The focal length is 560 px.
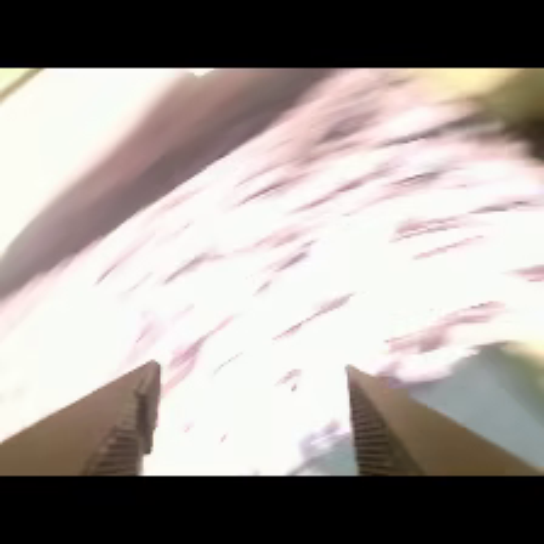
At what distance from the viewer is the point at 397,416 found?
0.128m

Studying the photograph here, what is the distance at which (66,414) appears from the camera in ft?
0.395

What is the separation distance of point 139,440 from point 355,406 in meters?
0.060

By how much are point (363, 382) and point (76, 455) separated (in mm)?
81

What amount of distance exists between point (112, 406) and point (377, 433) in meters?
0.065

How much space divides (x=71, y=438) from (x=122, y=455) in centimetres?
2.5

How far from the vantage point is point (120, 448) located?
12.8cm

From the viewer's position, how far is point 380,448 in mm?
137

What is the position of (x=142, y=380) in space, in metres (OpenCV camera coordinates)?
(-0.025, 0.020, 0.146)

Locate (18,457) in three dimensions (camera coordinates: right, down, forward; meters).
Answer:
(-0.039, 0.028, 0.099)

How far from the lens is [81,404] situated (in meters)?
0.127

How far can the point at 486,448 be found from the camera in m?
0.111

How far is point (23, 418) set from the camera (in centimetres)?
55.5

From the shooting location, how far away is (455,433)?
0.117 metres

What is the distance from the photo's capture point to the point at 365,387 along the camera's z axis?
0.148m

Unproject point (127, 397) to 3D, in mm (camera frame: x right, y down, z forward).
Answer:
(-26, 23, 132)
